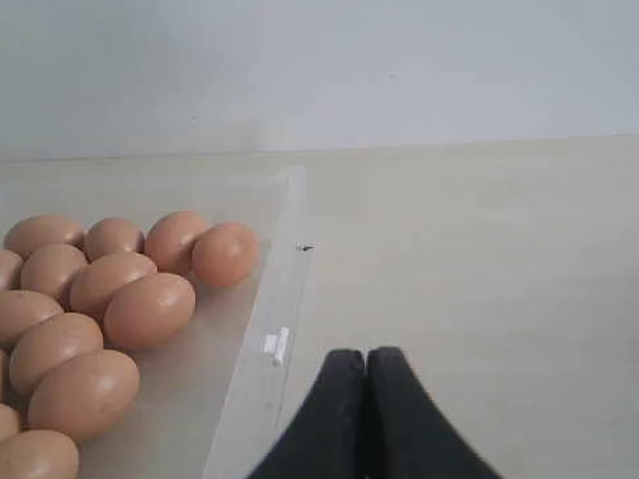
<question>Which way is the brown eggs, left or right of the gripper jaws?</question>
<answer>Left.</answer>
<question>how far is the brown eggs in front of gripper along the direction its pointing</question>
<answer>0.234 meters.</answer>
